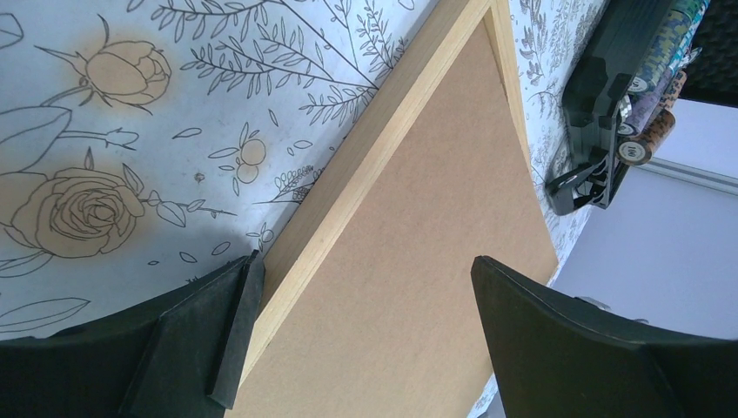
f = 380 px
Question: The surface at (x=328, y=256) and the surface at (x=505, y=289): which is further from the camera?
Answer: The surface at (x=328, y=256).

Question: The surface at (x=457, y=52) and the surface at (x=376, y=26): which is further from the camera?
Answer: The surface at (x=457, y=52).

Question: The surface at (x=690, y=124) and the surface at (x=413, y=337): which is further from the camera?
Answer: The surface at (x=690, y=124).

Question: From the camera, how far is the surface at (x=467, y=144) in cm? Round it.
Answer: 21 cm.

Question: In the actual world, the surface at (x=690, y=124) is how far from the surface at (x=413, y=337) in cm? Round it.
Answer: 78 cm.

